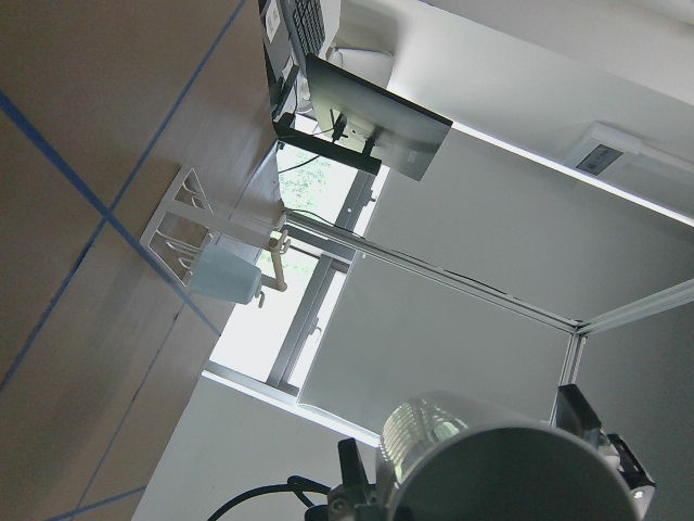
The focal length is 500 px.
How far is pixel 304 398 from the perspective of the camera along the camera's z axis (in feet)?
8.06

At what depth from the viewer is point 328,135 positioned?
4.517 feet

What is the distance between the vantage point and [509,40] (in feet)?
7.11

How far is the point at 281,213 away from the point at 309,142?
0.898ft

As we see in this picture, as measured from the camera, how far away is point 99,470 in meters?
0.87

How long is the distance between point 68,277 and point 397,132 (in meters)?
0.77

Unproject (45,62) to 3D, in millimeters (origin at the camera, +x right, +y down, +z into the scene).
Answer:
(-245, -163, 407)

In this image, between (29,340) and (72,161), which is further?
(29,340)

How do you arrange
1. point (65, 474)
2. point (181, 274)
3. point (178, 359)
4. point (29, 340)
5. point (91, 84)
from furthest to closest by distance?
point (178, 359) → point (181, 274) → point (65, 474) → point (29, 340) → point (91, 84)

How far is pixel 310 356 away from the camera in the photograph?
2725 mm

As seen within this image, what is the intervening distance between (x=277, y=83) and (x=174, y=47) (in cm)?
60.6

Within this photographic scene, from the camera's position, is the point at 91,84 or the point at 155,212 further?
the point at 155,212

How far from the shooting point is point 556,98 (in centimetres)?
236.7

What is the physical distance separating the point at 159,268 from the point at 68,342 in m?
0.20

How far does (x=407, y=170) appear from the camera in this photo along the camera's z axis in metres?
1.37

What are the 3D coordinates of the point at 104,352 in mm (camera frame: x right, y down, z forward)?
(-344, 126, 715)

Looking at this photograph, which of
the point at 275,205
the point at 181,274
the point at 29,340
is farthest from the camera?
the point at 275,205

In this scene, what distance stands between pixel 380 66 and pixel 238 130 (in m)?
1.73

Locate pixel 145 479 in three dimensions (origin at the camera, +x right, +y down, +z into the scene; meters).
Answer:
(-0.470, 0.503, 1.174)

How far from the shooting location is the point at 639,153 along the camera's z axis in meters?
2.46

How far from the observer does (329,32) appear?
1.58 metres

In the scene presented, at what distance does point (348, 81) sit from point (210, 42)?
1.261 feet

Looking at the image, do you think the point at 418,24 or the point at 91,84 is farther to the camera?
the point at 418,24
